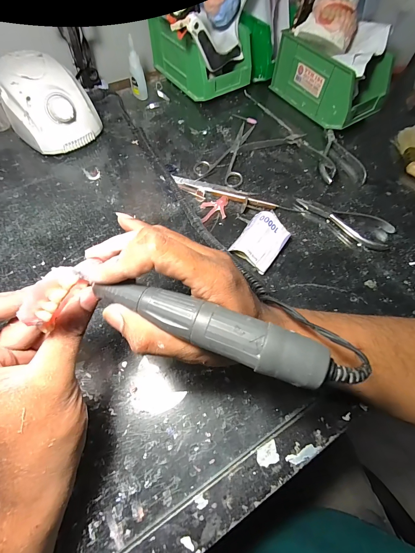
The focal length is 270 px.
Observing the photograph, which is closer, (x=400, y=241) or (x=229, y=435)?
(x=229, y=435)

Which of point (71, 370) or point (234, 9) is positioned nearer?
point (71, 370)

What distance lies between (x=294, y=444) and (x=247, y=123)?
1.482 feet

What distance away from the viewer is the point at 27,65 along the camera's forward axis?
0.367 metres

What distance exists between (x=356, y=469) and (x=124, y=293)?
472 mm

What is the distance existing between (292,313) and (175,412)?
143mm

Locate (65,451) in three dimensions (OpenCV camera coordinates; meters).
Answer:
(-0.086, 0.106, 0.165)

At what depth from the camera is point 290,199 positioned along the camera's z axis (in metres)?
0.379

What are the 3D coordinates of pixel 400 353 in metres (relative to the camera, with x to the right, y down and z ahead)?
(0.152, 0.061, 0.214)

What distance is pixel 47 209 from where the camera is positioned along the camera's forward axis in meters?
0.356

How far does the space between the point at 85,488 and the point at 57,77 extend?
473 mm

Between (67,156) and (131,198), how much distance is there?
5.15 inches

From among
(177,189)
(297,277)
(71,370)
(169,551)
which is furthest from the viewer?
(177,189)

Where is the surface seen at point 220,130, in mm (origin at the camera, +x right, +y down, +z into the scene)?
(22, -239, 446)

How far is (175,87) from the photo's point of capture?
505mm

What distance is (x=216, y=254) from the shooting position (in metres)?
0.182

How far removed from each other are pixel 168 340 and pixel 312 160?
381mm

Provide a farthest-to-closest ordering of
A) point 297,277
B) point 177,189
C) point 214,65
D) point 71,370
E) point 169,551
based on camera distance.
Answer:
point 214,65, point 177,189, point 297,277, point 169,551, point 71,370

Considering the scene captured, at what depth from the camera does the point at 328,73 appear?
16.20 inches

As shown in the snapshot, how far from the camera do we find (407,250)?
0.344 metres

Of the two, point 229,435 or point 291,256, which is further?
point 291,256

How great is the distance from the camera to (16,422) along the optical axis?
0.154 meters

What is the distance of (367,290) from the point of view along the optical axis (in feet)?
1.040
